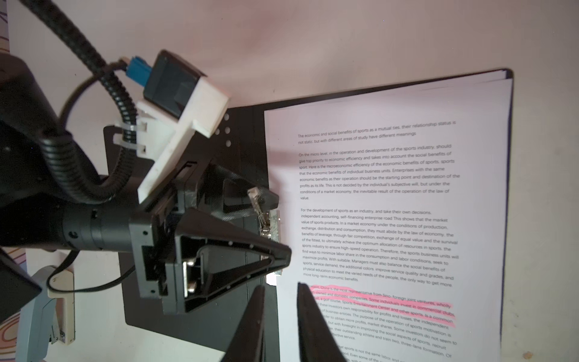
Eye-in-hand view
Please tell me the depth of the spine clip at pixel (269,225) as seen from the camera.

About 24.2cm.

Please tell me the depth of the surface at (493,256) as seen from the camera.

About 18.0cm.

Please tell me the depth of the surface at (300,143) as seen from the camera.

About 22.2cm.

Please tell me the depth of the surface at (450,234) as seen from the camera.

About 18.8cm.

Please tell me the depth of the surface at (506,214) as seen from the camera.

About 17.4cm.

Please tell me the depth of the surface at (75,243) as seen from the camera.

About 14.8cm.

